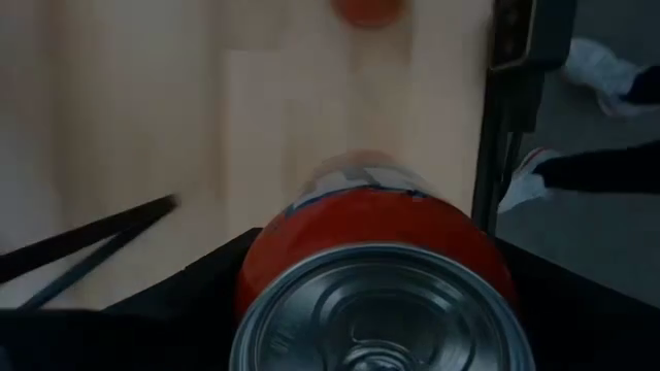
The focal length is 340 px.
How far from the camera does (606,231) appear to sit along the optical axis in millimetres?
1061

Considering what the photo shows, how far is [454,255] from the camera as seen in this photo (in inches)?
2.47

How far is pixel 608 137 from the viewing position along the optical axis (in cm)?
100.2

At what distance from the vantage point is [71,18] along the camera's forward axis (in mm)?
241

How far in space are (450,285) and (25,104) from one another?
1.073 feet

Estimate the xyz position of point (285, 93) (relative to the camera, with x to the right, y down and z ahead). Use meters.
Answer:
(-0.035, -0.070, 0.246)

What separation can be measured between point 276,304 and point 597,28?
4.168 feet

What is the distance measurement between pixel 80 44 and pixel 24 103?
6.4cm

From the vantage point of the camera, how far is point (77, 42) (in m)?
0.24

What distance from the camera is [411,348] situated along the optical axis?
66 millimetres

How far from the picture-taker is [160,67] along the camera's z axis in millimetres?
245

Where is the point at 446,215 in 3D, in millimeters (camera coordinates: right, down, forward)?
(24, 6, 70)

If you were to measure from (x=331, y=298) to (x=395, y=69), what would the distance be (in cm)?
21.4

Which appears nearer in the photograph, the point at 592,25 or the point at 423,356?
the point at 423,356

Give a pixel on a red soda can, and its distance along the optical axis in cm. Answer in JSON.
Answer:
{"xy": [376, 242], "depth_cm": 6.1}

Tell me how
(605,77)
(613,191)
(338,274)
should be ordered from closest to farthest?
(338,274)
(613,191)
(605,77)

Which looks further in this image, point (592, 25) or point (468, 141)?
point (592, 25)

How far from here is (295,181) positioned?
0.840 feet
